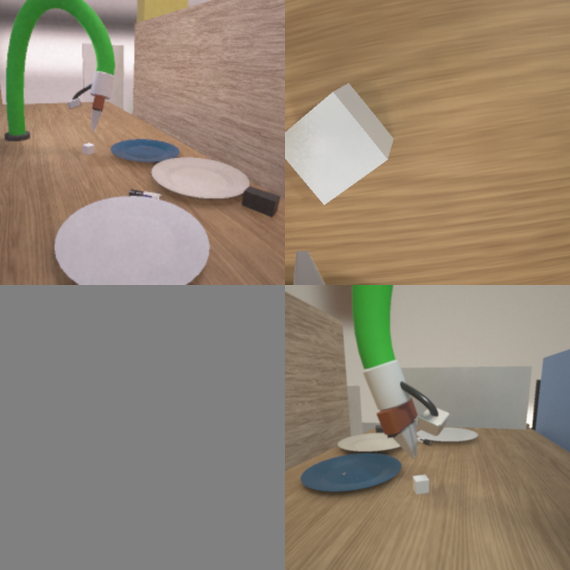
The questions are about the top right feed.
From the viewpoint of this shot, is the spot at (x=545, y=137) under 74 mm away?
No

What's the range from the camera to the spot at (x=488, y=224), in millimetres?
It's roughly 159 mm from the lens.

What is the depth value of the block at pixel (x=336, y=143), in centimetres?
12.1 cm.

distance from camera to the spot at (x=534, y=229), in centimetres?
The spot at (x=534, y=229) sits about 16.0 cm away.

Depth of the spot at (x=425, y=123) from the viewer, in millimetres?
Its depth is about 148 mm.

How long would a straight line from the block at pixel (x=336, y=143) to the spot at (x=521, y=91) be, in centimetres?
Roughly 7.4 cm.

